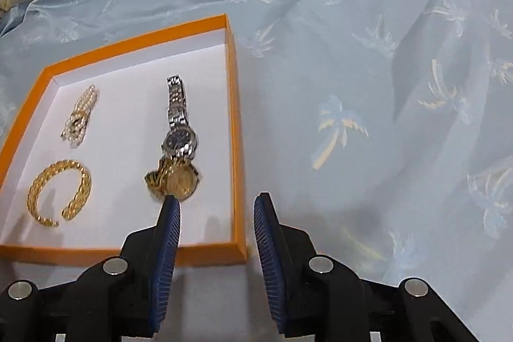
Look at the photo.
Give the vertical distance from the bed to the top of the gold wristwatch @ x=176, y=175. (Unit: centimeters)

1.9

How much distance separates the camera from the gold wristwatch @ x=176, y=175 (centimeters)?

18.9

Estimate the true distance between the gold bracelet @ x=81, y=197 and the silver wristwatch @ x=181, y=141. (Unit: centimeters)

8.4

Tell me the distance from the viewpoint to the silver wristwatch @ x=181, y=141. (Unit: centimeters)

21.9

